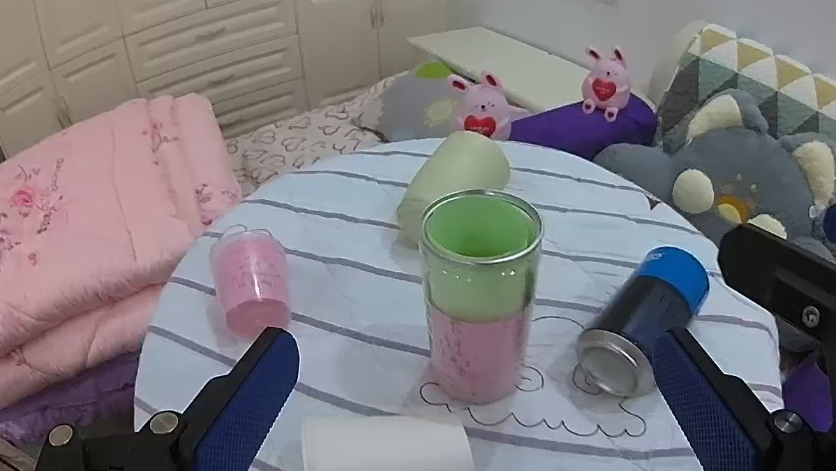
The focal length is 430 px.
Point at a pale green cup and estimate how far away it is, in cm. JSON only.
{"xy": [453, 177], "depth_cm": 37.7}
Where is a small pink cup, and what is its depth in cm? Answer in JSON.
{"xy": [251, 281], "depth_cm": 28.6}
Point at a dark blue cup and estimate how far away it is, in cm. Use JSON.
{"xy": [643, 319], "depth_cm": 26.0}
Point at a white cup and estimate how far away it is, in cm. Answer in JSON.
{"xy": [384, 470], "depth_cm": 18.0}
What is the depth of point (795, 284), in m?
0.083
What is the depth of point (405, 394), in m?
0.277
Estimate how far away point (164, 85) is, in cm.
144.3
